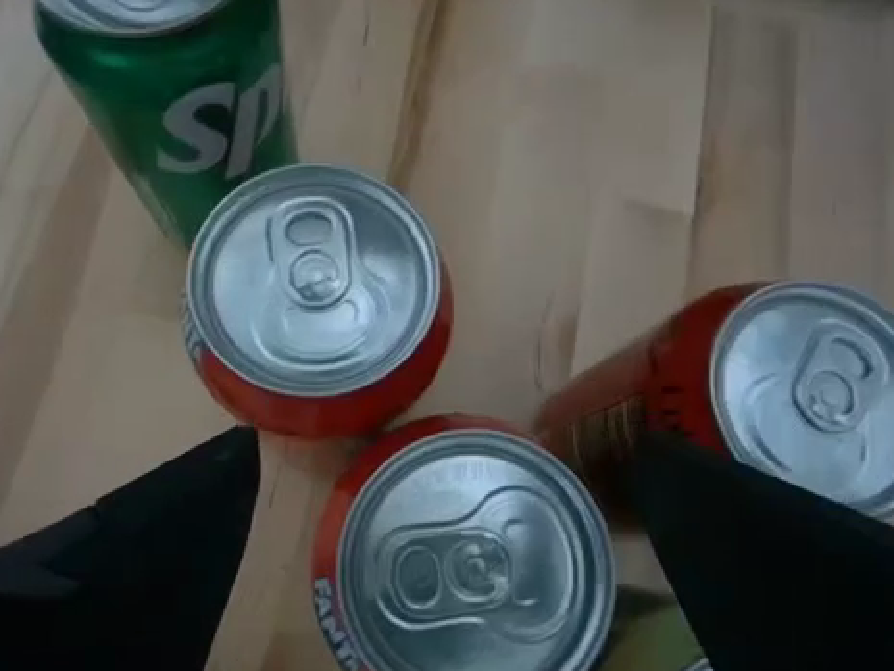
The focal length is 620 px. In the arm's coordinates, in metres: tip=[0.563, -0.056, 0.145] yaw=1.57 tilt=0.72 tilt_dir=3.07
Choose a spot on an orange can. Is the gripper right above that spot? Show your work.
Orange can: at (471, 558)
Going straight down, the gripper lands at: (443, 475)
Error right in the image ≈ 0.005 m
Error up in the image ≈ -0.015 m
Image right, in the arm's axes = (cos(yaw), sin(yaw)) = (cos(1.57), sin(1.57)) = (0.001, 1.000)
Image up, in the arm's axes = (-sin(yaw), cos(yaw)) = (-1.000, 0.001)
Move = error right · image right + error up · image up = 0.005 · (0.001, 1.000) + (-0.015) · (-1.000, 0.001) = (0.015, 0.005) m
Target = tip + move = (0.563, -0.056) + (0.015, 0.005) = (0.578, -0.051) m
Distance to move = √(0.015² + 0.005²) = 0.016 m
Lined up (within 0.02 m)? 0.016 < 0.02, so yes
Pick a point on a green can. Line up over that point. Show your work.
Green can: at (172, 87)
Going straight down, the gripper lands at: (443, 475)
Error right in the image ≈ -0.068 m
Error up in the image ≈ 0.103 m
Image right, in the arm's axes = (cos(yaw), sin(yaw)) = (cos(1.57), sin(1.57)) = (0.001, 1.000)
Image up, in the arm's axes = (-sin(yaw), cos(yaw)) = (-1.000, 0.001)
Move = error right · image right + error up · image up = -0.068 · (0.001, 1.000) + 0.103 · (-1.000, 0.001) = (-0.103, -0.068) m
Target = tip + move = (0.563, -0.056) + (-0.103, -0.068) = (0.460, -0.124) m
Distance to move = √((-0.103)² + (-0.068)²) = 0.123 m
Already lined up (within 0.02 m)? 0.123 ≥ 0.02, so no
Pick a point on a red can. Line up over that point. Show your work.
Red can: at (316, 298)
Going straight down, the gripper lands at: (443, 475)
Error right in the image ≈ -0.027 m
Error up in the image ≈ 0.038 m
Image right, in the arm's axes = (cos(yaw), sin(yaw)) = (cos(1.57), sin(1.57)) = (0.001, 1.000)
Image up, in the arm's axes = (-sin(yaw), cos(yaw)) = (-1.000, 0.001)
Move = error right · image right + error up · image up = -0.027 · (0.001, 1.000) + 0.038 · (-1.000, 0.001) = (-0.038, -0.027) m
Target = tip + move = (0.563, -0.056) + (-0.038, -0.027) = (0.525, -0.083) m
Distance to move = √((-0.038)² + (-0.027)²) = 0.047 m
Already lined up (within 0.02 m)? 0.047 ≥ 0.02, so no
